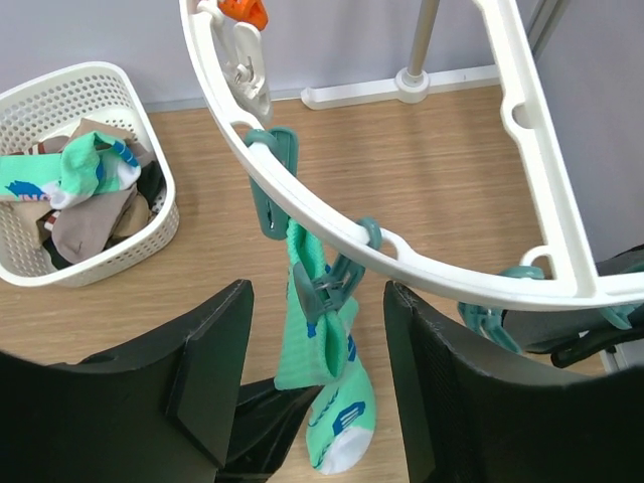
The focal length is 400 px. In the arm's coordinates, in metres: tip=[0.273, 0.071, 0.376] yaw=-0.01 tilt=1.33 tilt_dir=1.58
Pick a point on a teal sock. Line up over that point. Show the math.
Teal sock: pixel (307, 356)
Spot straight below the gripper: (343, 389)
Gap right in the picture ≈ -0.011 m
Gap up in the picture ≈ -0.012 m, after correcting for the viewing angle (in raw pixels, the point is above the landing spot)
Picture right, in the arm's axes = (cos(yaw), sin(yaw)) = (cos(-0.01), sin(-0.01)) = (1.000, -0.010)
Picture up, in the arm's axes = (-sin(yaw), cos(yaw)) = (0.010, 1.000)
Move = gap right × picture right + gap up × picture up = -0.011 × (1.000, -0.010) + (-0.012) × (0.010, 1.000) = (-0.011, -0.012) m
New position = tip + move = (0.273, 0.071) + (-0.011, -0.012) = (0.262, 0.059) m
Length of the move = √((-0.011)² + (-0.012)²) = 0.016 m
Lined up to begin with (within 0.02 m)? 0.016 < 0.02, so yes
